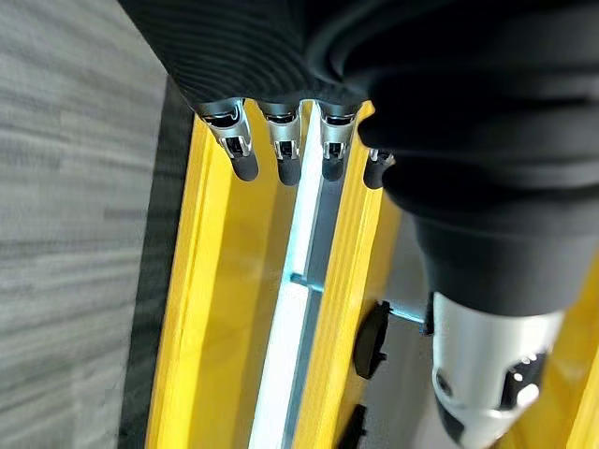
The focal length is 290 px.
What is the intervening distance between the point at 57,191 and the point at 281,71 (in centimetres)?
45.6

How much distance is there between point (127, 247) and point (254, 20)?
0.52 metres

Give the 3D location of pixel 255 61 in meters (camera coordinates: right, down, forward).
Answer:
(-0.013, -0.047, 0.077)

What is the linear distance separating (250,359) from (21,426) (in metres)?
0.39

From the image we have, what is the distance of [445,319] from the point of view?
0.215ft

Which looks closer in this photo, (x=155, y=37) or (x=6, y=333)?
(x=155, y=37)

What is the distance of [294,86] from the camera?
0.281ft

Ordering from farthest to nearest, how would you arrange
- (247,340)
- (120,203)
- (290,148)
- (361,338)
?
(247,340) → (361,338) → (120,203) → (290,148)

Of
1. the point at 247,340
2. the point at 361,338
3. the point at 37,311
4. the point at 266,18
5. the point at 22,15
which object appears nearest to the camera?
the point at 266,18

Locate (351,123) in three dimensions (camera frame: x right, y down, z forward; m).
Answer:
(0.023, -0.060, 0.148)

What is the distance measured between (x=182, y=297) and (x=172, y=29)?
0.44m

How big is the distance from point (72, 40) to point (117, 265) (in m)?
0.32

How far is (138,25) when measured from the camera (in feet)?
0.24

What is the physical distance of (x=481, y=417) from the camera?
6.8 cm

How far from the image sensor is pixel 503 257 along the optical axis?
0.170ft

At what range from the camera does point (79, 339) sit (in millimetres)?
452

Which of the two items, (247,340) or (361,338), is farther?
(247,340)

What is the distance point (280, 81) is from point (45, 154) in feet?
1.46

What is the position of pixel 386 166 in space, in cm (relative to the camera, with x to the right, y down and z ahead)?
(4.2, -3.9, 15.5)

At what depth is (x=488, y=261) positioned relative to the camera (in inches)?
2.11

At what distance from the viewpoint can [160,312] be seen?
57.2cm

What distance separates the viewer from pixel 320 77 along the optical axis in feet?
0.23

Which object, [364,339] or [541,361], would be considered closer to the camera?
[541,361]
